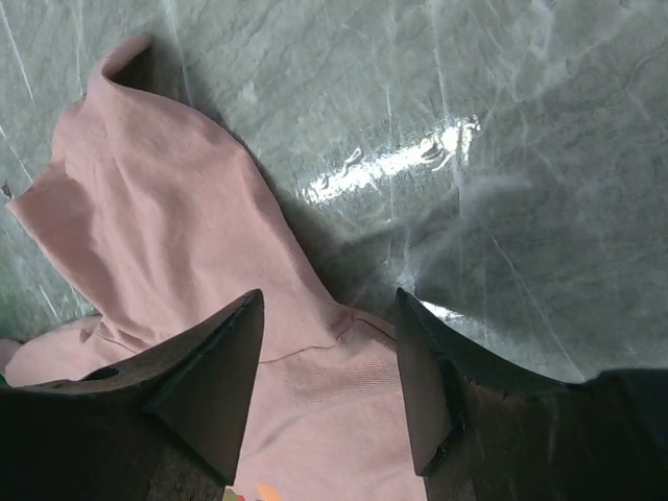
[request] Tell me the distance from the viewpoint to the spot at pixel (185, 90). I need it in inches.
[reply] 7
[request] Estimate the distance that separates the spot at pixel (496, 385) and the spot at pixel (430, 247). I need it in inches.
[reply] 3
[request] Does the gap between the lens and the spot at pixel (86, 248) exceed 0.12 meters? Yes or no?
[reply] Yes.
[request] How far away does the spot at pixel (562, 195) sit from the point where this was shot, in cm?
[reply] 12
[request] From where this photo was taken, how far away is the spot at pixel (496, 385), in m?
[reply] 0.07
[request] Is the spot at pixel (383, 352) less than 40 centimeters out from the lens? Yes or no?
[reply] Yes.
